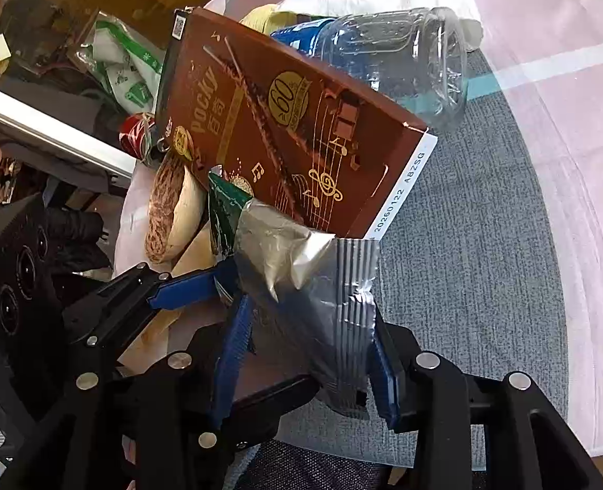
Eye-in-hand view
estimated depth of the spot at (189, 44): 0.170 metres.
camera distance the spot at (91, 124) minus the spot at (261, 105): 0.956 metres.
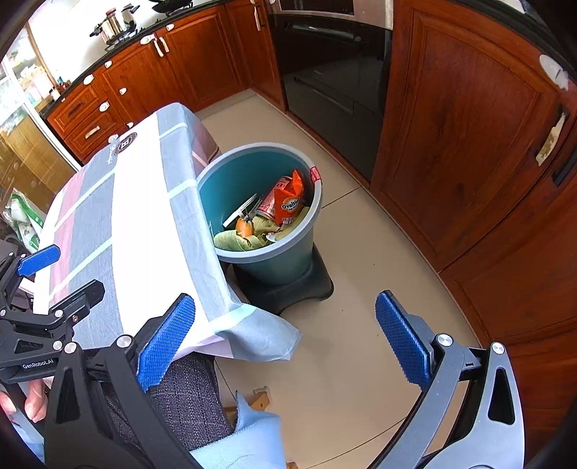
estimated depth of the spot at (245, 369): 0.577 metres.
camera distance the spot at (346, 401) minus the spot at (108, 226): 0.184 metres.
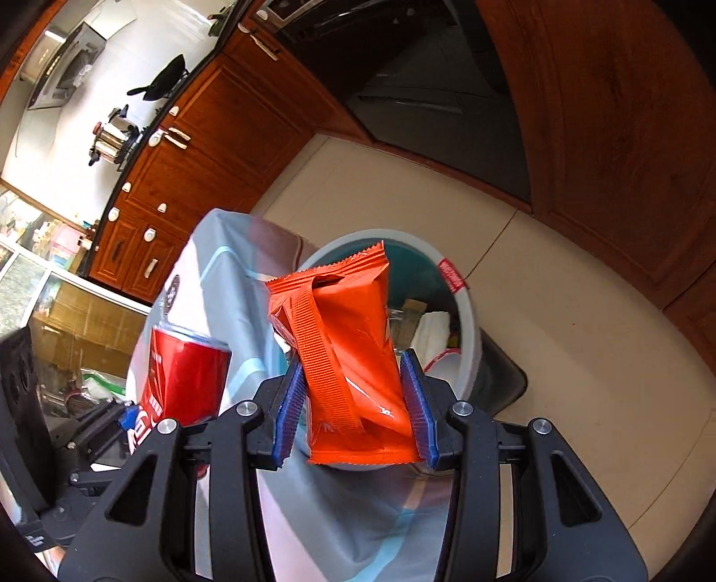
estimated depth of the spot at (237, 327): 0.263 metres.
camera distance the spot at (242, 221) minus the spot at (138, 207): -0.442 metres.
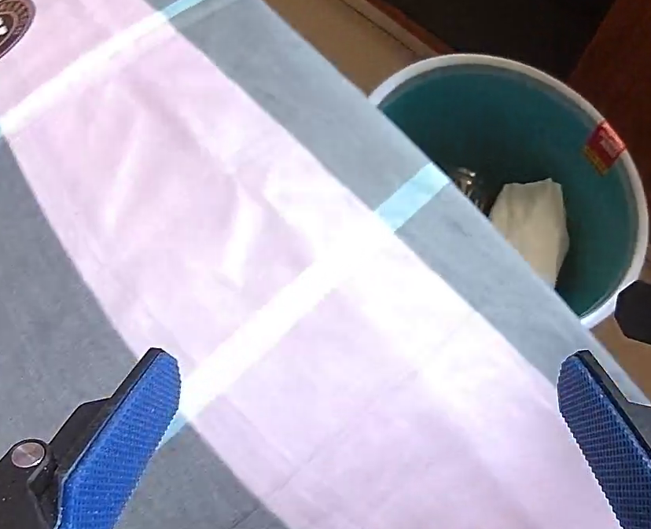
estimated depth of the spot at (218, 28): 0.284 metres.
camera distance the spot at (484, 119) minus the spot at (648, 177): -0.224 metres.
